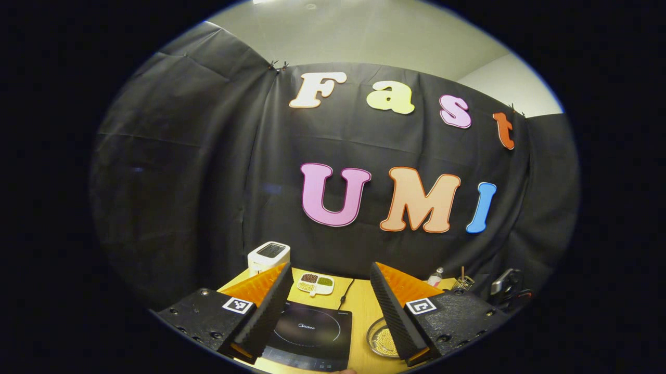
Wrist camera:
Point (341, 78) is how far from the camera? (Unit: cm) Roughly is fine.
68 cm.
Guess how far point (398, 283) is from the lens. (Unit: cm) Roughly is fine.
Around 10 cm.
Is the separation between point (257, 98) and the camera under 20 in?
No
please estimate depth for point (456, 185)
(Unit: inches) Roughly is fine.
The depth is 23 in.
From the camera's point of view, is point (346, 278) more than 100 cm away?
No
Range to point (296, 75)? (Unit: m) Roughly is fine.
It's about 0.72 m away.
